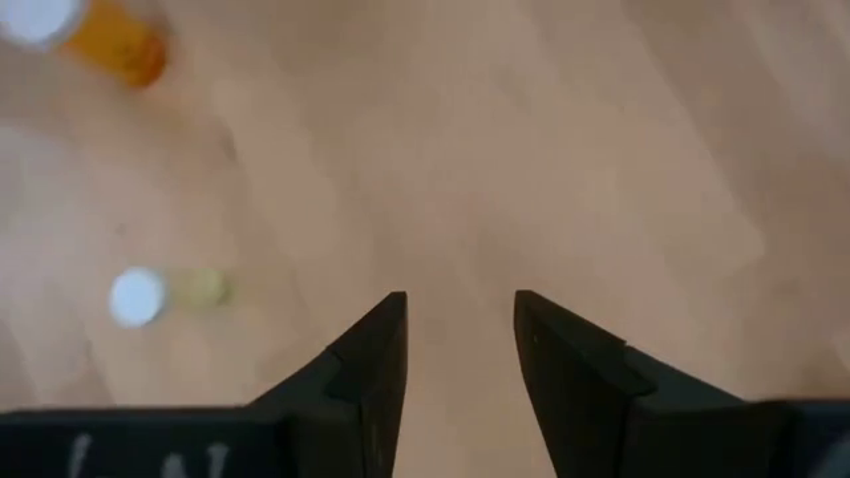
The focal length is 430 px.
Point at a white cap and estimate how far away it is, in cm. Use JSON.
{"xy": [140, 291], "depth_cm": 19.1}
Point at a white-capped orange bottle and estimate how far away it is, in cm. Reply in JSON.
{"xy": [89, 28], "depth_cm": 21.5}
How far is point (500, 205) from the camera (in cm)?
23.6
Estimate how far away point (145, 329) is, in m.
0.260
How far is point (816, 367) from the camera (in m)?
0.214
